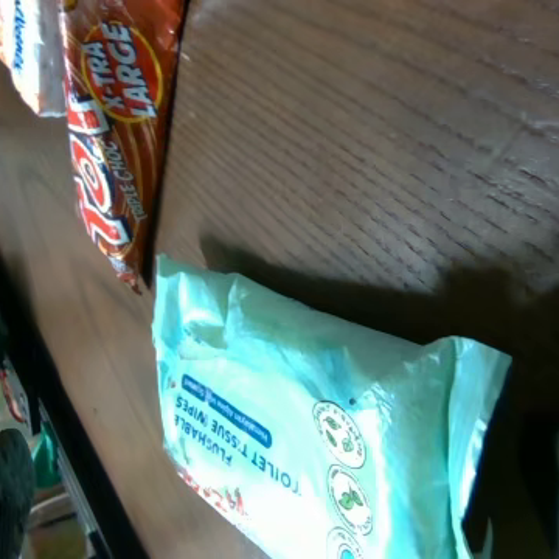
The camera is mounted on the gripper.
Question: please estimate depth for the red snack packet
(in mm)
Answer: 153 millimeters.

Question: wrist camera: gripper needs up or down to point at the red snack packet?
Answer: Up.

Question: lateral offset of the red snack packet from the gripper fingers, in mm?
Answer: 47 millimeters to the left.

